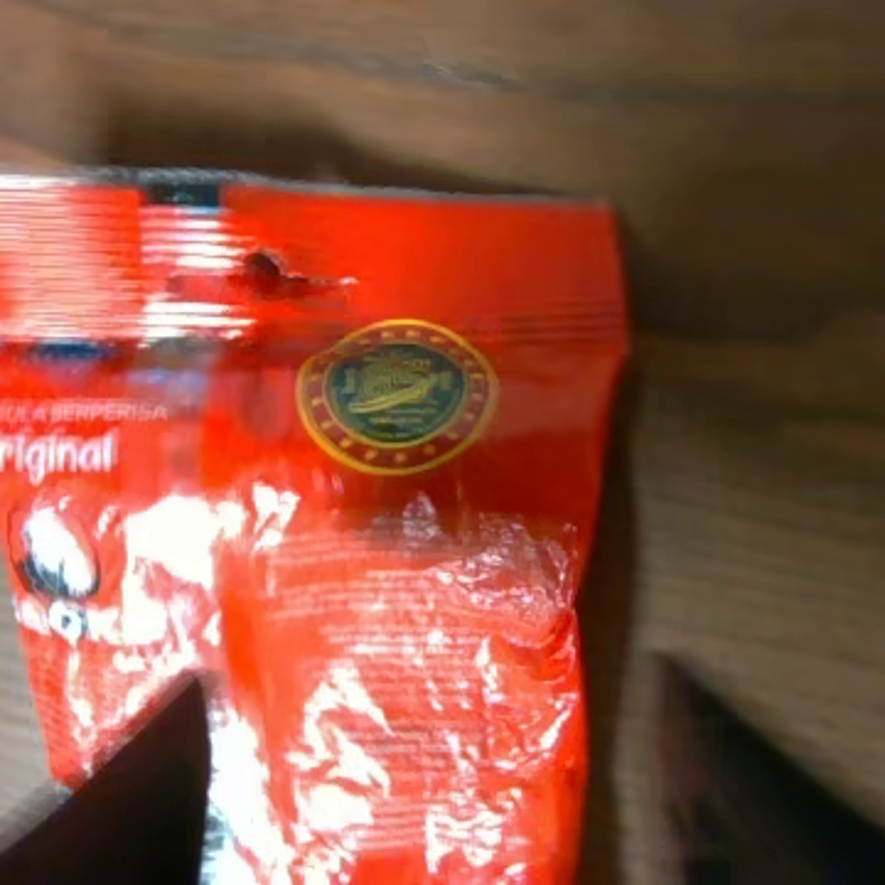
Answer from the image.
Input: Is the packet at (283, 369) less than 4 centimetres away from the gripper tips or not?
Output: No.
